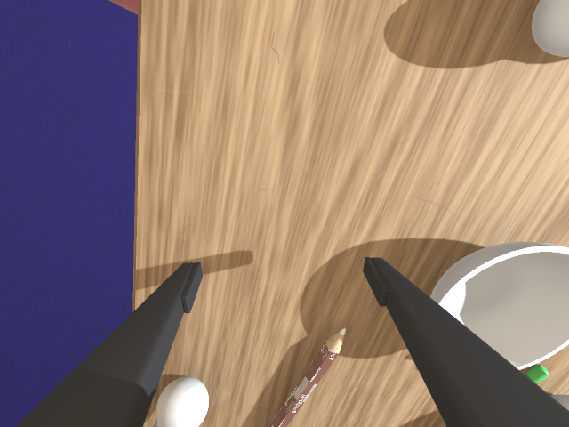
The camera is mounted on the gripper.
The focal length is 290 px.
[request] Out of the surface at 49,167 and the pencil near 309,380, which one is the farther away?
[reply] surface at 49,167
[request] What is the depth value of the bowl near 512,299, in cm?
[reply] 16.0
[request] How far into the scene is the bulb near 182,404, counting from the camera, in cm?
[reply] 15.8
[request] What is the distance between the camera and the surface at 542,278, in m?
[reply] 0.149
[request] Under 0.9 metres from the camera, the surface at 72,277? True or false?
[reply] False.
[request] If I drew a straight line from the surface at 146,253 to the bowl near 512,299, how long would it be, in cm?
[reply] 20.0
